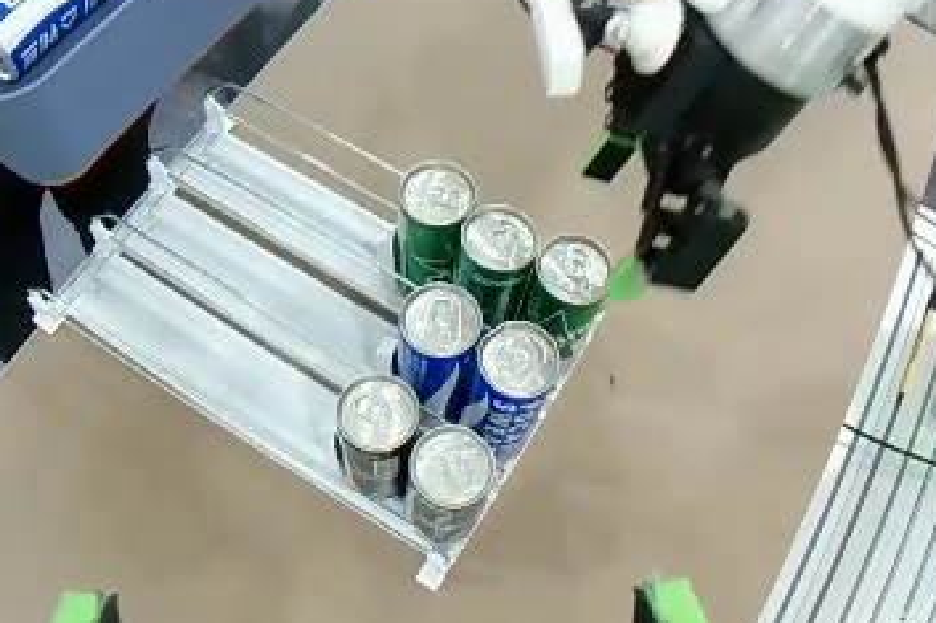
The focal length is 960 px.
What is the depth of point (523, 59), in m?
0.866
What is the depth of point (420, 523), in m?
0.636
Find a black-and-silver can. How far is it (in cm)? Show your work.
Location: (380, 412)
Endpoints: (338, 437), (414, 437)
Span in the image = 414 - 338 = 76 px
True span ≈ 4.7 cm
Distance from the camera = focal length × true span / span in the image = 960 × 4.7 / 76 = 59.4 cm
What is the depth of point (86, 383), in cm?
72.2
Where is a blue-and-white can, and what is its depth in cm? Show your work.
Location: (438, 314)
Endpoints: (399, 352), (473, 352)
Span in the image = 473 - 399 = 74 px
True span ≈ 4.8 cm
Distance from the camera = focal length × true span / span in the image = 960 × 4.8 / 74 = 62.3 cm
